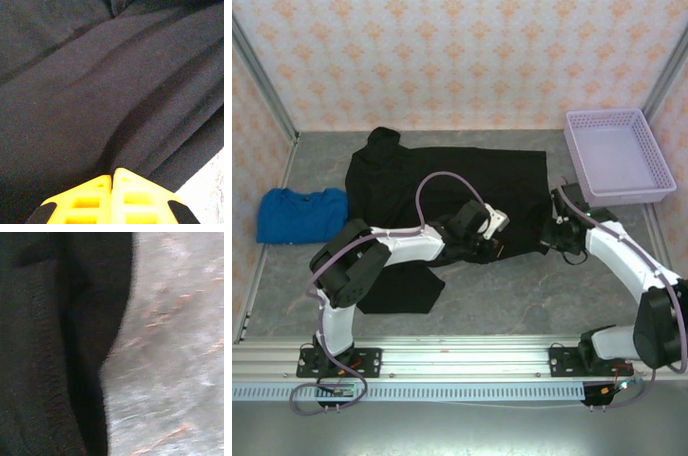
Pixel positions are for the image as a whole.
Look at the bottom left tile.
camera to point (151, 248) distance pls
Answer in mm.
Approximately 163 mm

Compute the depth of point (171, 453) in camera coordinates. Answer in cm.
Approximately 17.0 cm

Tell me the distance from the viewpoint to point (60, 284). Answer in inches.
Approximately 6.3 in

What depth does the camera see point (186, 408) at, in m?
Approximately 0.167 m

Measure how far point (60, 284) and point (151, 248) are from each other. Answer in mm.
Approximately 46 mm

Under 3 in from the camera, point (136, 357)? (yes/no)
No

